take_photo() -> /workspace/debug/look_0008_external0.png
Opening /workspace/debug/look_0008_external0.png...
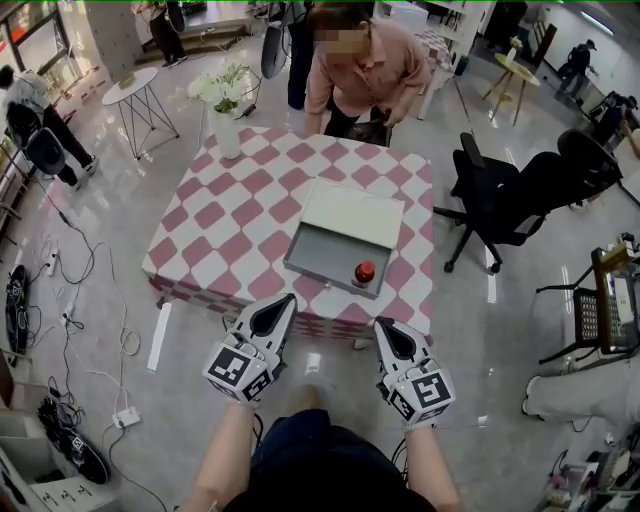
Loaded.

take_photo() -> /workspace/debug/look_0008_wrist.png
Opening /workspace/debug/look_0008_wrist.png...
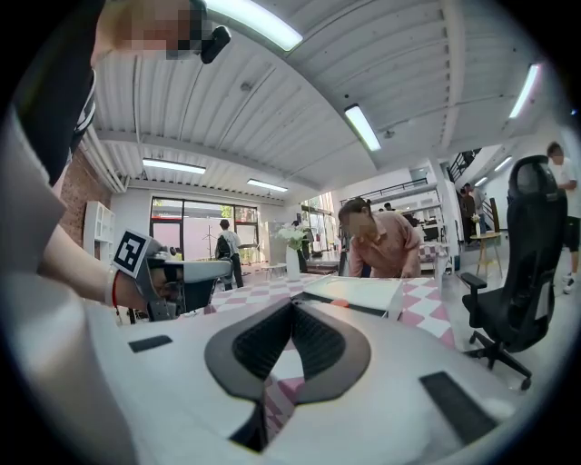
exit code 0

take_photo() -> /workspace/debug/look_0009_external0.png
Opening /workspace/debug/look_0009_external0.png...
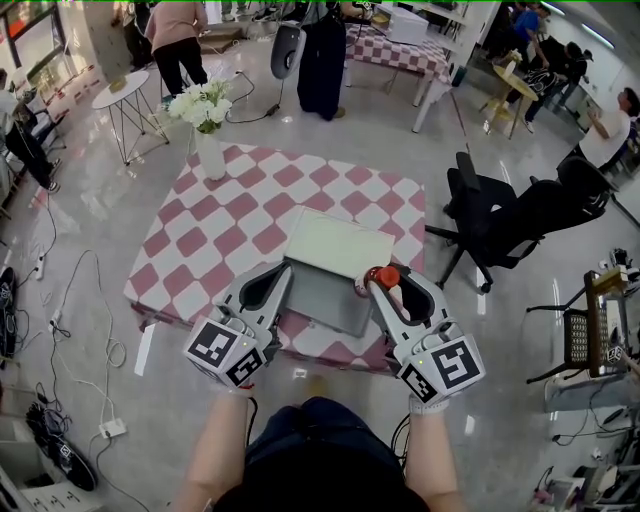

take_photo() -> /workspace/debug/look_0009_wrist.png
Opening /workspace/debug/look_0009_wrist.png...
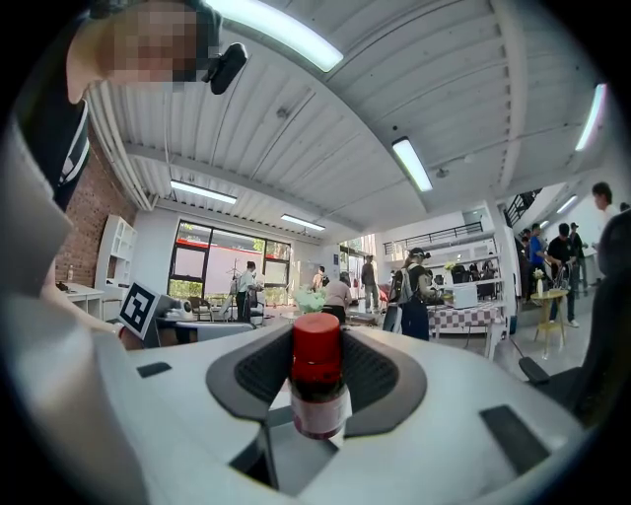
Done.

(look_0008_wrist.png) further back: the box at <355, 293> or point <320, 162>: Point <320, 162>
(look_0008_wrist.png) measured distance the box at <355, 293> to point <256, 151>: 301 cm
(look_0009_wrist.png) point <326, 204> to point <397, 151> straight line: 207 cm
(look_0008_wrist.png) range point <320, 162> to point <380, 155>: 154 cm
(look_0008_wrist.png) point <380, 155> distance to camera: 281 cm
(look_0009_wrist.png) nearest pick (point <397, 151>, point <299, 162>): Point <397, 151>
